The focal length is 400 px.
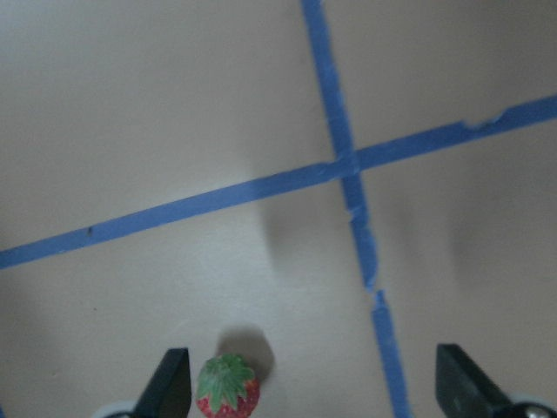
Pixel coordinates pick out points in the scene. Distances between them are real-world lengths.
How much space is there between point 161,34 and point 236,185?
7.9 cm

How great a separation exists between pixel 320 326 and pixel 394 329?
1.44 inches

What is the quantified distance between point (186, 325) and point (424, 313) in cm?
12.2

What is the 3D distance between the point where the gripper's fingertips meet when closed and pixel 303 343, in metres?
0.05

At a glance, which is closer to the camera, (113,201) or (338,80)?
(338,80)

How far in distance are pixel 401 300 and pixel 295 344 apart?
5.8cm

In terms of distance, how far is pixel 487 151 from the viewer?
0.593 ft

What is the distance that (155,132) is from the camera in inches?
7.86

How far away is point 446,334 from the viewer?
0.647 ft

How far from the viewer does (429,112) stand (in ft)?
0.59

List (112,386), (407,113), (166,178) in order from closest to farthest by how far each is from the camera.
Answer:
(407,113) < (166,178) < (112,386)

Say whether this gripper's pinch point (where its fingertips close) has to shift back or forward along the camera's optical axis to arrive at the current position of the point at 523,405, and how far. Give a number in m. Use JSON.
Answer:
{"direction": "back", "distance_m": 0.057}

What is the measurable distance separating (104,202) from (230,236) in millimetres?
69

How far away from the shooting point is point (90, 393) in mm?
231

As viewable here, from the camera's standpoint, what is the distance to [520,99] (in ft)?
0.57

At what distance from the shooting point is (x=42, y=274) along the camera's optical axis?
222mm

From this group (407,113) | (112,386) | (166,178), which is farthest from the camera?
(112,386)

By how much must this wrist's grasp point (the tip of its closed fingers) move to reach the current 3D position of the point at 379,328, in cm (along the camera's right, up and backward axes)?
(3.8, -0.1, -4.1)

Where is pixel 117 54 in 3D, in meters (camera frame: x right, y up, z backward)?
(-0.078, 0.076, -0.196)

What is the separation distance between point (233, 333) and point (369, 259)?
80mm

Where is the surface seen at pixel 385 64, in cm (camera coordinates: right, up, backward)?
(4.7, 6.5, -18.0)

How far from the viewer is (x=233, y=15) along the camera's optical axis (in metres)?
0.18

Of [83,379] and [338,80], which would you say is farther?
[83,379]

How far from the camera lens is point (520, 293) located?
18.9 centimetres

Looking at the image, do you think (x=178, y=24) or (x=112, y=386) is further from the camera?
(x=112, y=386)

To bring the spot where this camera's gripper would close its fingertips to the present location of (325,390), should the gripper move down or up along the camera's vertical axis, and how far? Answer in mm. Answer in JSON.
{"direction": "down", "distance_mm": 36}

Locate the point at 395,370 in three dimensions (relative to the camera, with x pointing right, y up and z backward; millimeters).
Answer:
(58, -81, -204)
